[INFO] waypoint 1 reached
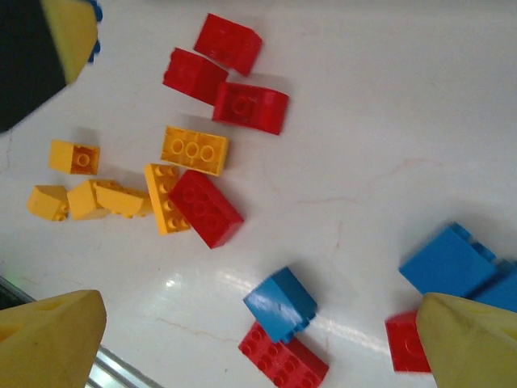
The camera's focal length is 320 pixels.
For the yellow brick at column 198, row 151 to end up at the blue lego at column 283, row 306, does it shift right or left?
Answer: right
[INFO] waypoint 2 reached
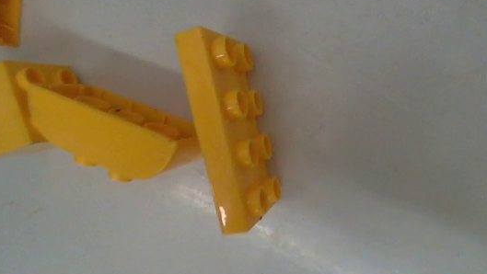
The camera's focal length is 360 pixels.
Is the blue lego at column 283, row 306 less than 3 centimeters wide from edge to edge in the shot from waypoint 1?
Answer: no
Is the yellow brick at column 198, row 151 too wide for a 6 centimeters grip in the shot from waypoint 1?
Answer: no
